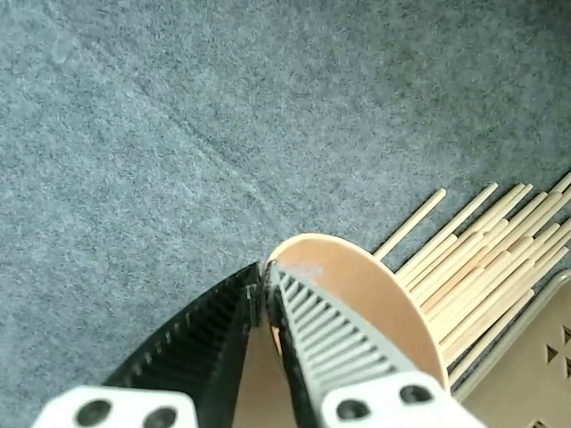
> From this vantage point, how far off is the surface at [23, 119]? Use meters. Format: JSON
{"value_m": 0.222}
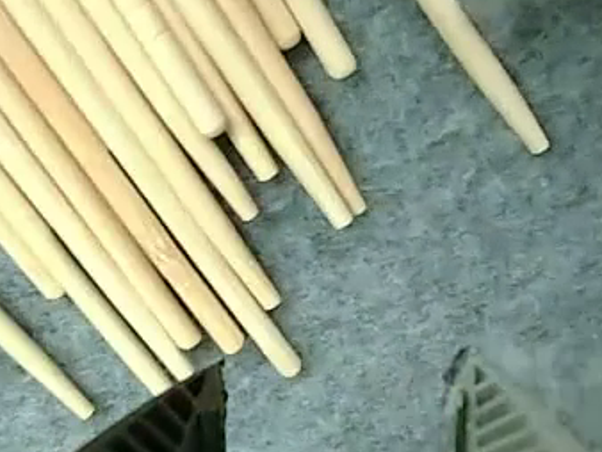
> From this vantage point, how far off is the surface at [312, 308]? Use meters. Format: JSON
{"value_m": 0.177}
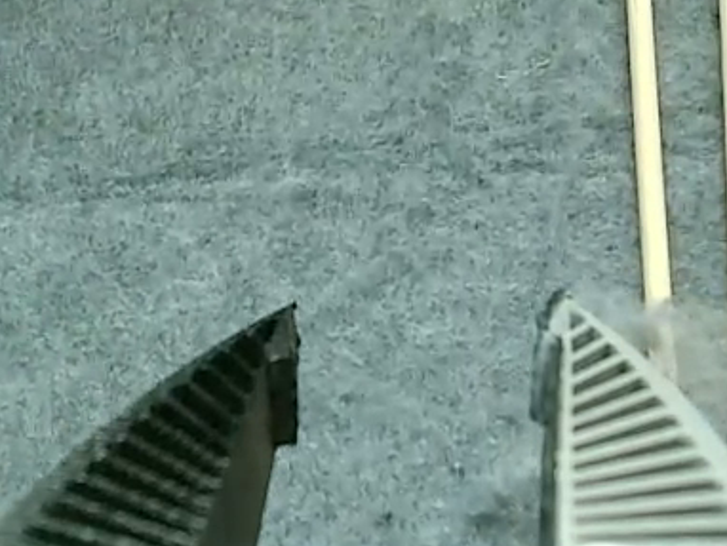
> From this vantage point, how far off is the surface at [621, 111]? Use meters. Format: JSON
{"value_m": 0.203}
